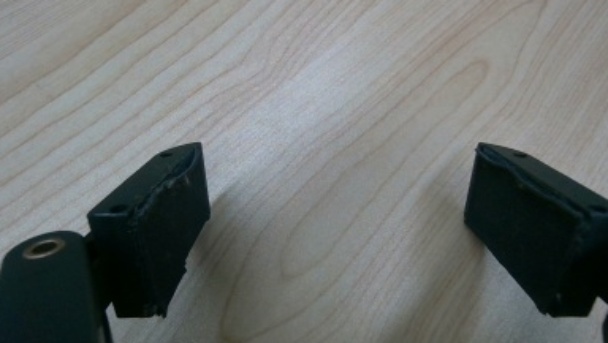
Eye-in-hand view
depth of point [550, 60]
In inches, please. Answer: 4.9
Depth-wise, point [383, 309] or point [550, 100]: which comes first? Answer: point [383, 309]
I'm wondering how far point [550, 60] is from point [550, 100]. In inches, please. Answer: 0.7
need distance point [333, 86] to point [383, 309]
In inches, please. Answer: 2.9
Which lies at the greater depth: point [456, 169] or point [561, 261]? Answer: point [456, 169]
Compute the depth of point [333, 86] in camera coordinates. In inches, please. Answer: 4.8
